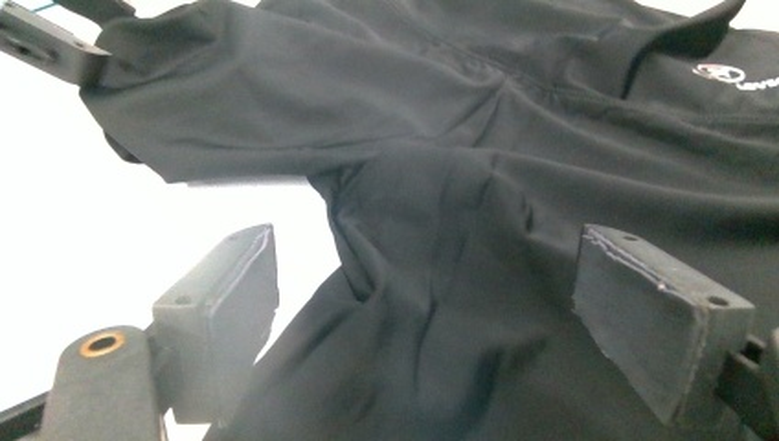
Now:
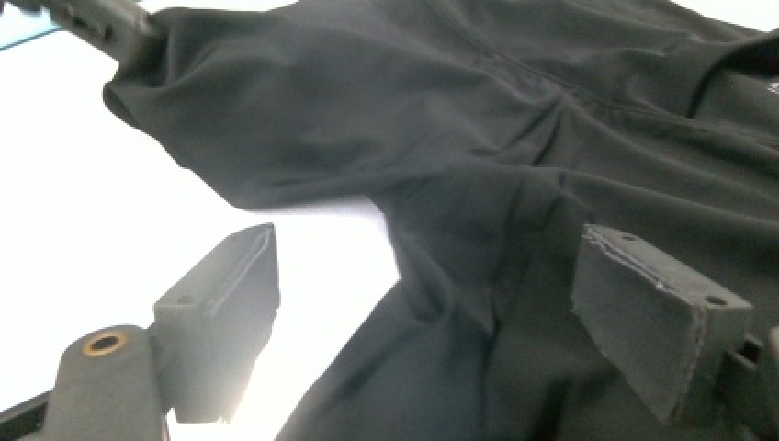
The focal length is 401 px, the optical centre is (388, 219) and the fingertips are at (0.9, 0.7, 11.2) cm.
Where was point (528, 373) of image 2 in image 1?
[461, 346]
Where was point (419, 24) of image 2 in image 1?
[371, 16]
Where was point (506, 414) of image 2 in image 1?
[439, 385]
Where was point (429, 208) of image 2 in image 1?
[366, 191]
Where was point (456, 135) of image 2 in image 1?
[398, 121]
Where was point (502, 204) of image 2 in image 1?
[437, 185]
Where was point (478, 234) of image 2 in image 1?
[415, 215]
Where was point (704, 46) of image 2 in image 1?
[634, 31]
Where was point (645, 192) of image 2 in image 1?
[578, 170]
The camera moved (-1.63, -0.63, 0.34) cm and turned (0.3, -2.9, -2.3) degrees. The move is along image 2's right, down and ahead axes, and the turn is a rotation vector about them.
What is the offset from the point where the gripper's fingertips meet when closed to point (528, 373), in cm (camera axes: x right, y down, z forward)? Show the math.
In image 1: (461, 346)
Lens distortion: small
Without the rotation = (461, 346) rotated by (-0.3, 2.9, 2.3) degrees = (477, 353)
Disparity in x = 477 − 528 = -51 px
Pixels from centre = 477 − 388 = 89 px
Depth = (focal length × move right − pixels from centre × move ahead) / disparity = (401 × (-1.63) − 89 × 0.34) / (-51) = (-653.63 − 30.26) / (-51) = -683.89 / (-51) = 13.4 cm
Right of the camera = (x − centre x) × depth / focal length = (528 − 388) × 13.4 / 401 = 4.7 cm
Down from the camera = (y − centre y) × depth / focal length = (373 − 219) × 13.4 / 401 = 5.1 cm
Offset = (right, down, depth) − fingertips = (4.7, 5.1, 13.4) − (0.9, 0.7, 11.2) = (3.8, 4.4, 2.2) cm
Between the fingers? no
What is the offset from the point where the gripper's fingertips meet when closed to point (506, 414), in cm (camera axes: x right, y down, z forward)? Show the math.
In image 1: (439, 385)
Lens distortion: small
Without the rotation = (439, 385) rotated by (-0.3, 2.9, 2.3) degrees = (453, 391)
Disparity in x = 453 − 506 = -53 px
Pixels from centre = 453 − 388 = 65 px
Depth = (focal length × move right − pixels from centre × move ahead) / disparity = (401 × (-1.63) − 65 × 0.34) / (-53) = (-653.63 − 22.1) / (-53) = -675.73 / (-53) = 12.7 cm
Right of the camera = (x − centre x) × depth / focal length = (506 − 388) × 12.7 / 401 = 3.7 cm
Down from the camera = (y − centre y) × depth / focal length = (414 − 219) × 12.7 / 401 = 6.2 cm
Offset = (right, down, depth) − fingertips = (3.7, 6.2, 12.7) − (0.9, 0.7, 11.2) = (2.8, 5.5, 1.5) cm
Between the fingers? no
